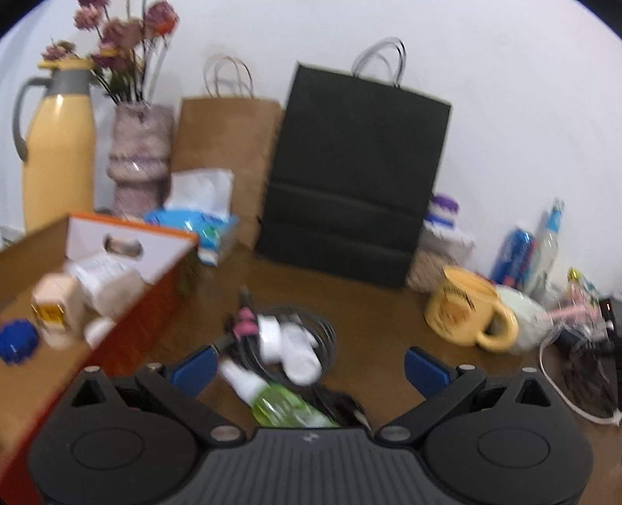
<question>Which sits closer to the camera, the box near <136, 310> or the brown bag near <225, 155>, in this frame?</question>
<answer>the box</answer>
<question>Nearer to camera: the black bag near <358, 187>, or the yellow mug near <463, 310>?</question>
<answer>the yellow mug</answer>
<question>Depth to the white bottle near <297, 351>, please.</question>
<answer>230 millimetres</answer>
